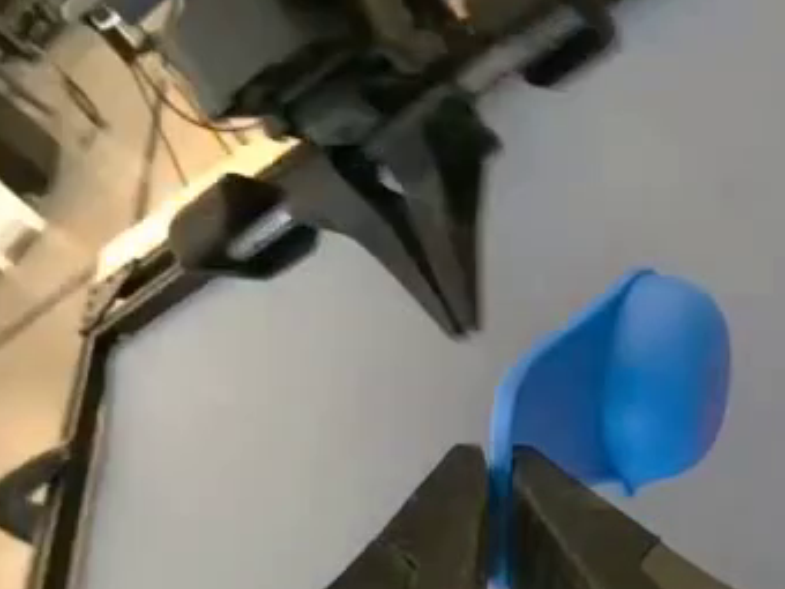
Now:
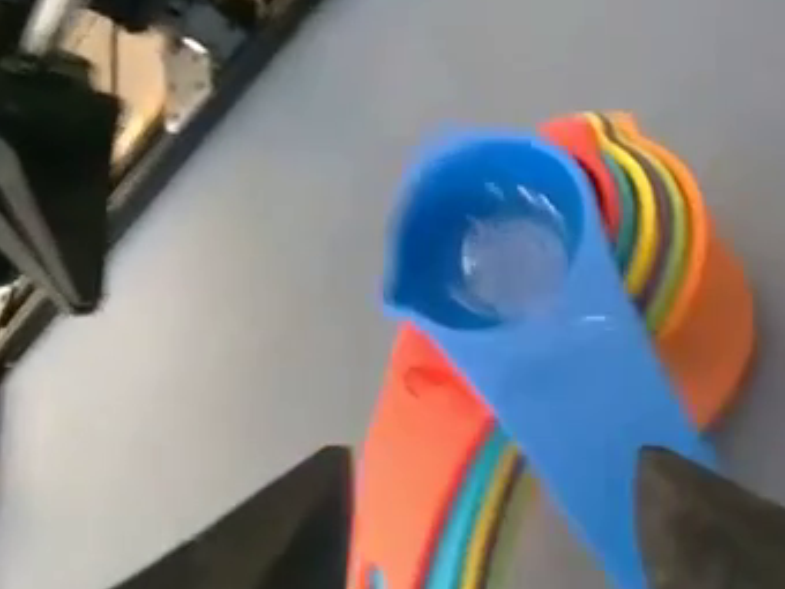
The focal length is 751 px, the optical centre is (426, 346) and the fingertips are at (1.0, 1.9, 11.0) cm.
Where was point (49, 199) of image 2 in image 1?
[460, 227]
